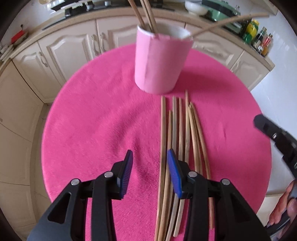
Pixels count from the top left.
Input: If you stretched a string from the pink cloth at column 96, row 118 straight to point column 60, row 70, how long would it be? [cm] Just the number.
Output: 73.4
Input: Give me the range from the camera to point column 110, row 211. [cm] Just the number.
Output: 4.7
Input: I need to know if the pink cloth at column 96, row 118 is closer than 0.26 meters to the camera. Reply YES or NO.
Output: YES
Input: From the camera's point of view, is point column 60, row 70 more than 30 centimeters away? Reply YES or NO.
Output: YES
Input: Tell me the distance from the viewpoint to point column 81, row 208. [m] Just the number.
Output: 0.048
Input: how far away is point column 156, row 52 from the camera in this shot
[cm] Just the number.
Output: 12.3
